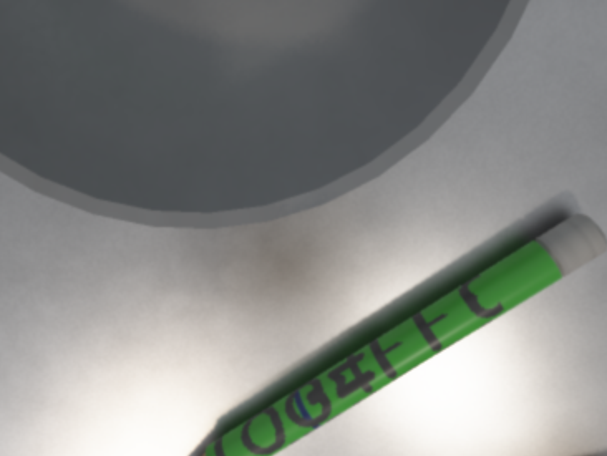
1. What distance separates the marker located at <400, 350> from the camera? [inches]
5.2 in
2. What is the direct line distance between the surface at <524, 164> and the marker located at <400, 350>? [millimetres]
54 mm
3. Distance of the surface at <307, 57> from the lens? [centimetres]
12.1 cm
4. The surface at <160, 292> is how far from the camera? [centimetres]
14.0 cm
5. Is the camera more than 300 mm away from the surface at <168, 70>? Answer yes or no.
no
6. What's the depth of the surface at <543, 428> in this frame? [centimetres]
15.0 cm
